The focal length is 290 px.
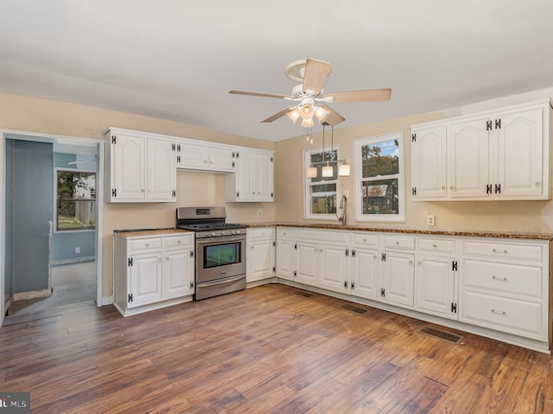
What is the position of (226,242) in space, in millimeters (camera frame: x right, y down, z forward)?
(-746, 528, 4346)

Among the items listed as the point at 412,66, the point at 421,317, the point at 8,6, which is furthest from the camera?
the point at 421,317

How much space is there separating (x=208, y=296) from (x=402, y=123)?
3595 millimetres

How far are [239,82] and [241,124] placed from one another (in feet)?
5.40

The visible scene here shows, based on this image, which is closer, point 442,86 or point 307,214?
point 442,86

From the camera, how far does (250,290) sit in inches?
181

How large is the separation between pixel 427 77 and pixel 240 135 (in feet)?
10.5

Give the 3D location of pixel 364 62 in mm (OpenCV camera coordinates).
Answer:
(753, -1238, 2519)

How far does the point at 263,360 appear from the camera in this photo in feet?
8.22

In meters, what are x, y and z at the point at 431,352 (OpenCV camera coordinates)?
(1.40, 1.31, 2.66)

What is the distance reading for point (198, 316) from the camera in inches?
137

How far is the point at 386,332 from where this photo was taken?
3066 millimetres

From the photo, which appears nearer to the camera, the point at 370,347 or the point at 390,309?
the point at 370,347

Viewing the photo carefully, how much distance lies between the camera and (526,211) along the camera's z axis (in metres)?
3.12

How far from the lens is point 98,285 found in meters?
3.80

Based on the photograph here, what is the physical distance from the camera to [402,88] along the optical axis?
10.1ft

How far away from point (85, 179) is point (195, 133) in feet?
12.3

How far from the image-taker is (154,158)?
3.92 metres

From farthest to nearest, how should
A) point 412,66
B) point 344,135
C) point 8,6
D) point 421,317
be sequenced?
point 344,135
point 421,317
point 412,66
point 8,6

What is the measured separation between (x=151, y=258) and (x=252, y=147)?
2750mm

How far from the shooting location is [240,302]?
3.97 m

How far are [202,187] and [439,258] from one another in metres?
3.49

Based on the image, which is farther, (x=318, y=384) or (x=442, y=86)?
(x=442, y=86)
